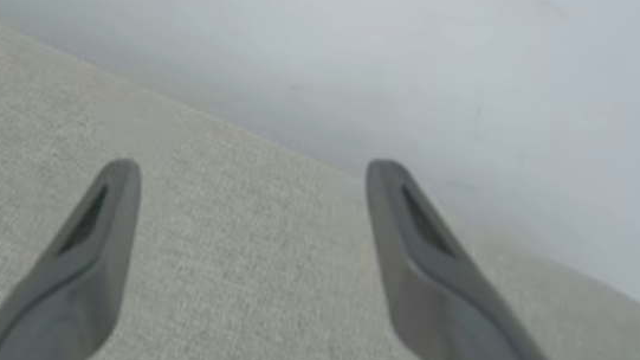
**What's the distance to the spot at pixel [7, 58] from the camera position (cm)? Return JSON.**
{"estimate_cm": 31.6}

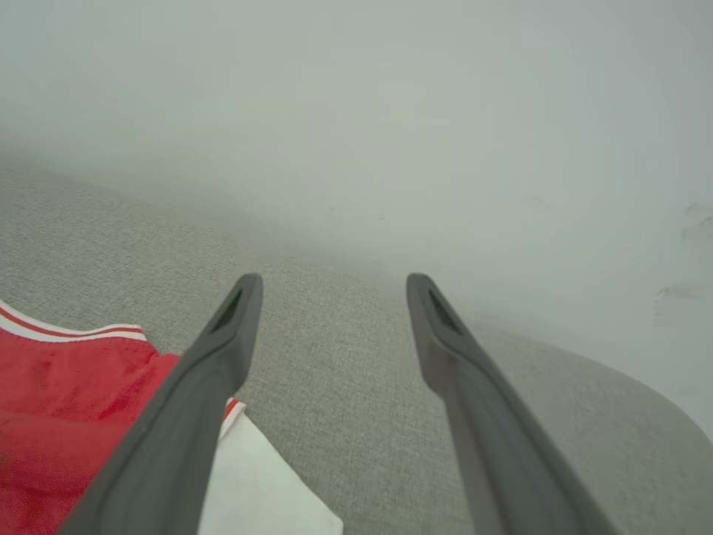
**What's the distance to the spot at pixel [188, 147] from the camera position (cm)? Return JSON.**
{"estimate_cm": 50.1}

